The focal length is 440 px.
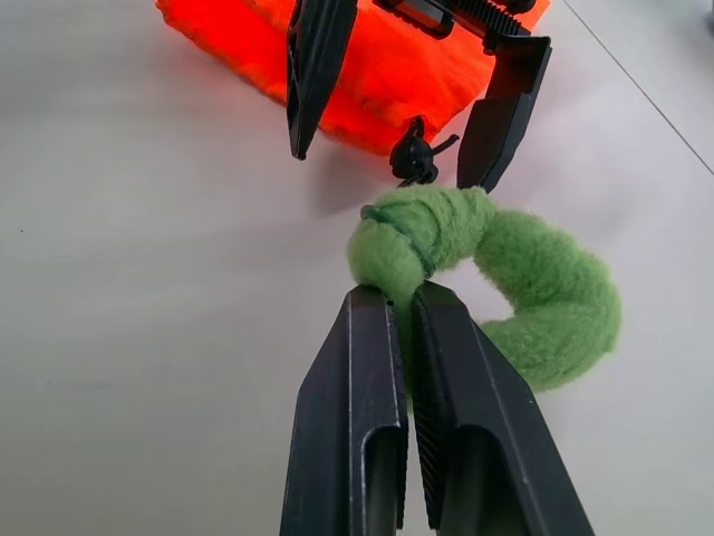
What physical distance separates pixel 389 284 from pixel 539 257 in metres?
0.041

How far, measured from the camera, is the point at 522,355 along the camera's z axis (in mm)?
92

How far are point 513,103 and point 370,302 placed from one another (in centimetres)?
12.1

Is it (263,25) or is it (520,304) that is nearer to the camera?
(520,304)

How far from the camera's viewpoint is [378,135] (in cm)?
20.2

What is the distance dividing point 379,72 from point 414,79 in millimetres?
16

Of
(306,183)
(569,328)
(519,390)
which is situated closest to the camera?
(519,390)

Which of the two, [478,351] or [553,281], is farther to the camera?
[553,281]

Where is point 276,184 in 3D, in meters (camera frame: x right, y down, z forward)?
(-0.031, -0.034, 0.183)

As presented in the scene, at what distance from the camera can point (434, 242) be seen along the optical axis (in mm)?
95

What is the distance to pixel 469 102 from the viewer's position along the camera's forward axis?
8.30 inches

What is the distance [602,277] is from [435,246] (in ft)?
0.129

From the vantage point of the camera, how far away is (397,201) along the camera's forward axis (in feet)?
0.314

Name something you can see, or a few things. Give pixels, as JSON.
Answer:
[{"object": "green fuzzy ring", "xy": [524, 280]}]

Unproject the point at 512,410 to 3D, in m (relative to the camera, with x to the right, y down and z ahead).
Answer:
(0.023, 0.020, 0.062)

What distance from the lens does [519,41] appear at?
0.165 meters

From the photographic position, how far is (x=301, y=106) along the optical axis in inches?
5.61

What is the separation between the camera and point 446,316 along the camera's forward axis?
0.246ft
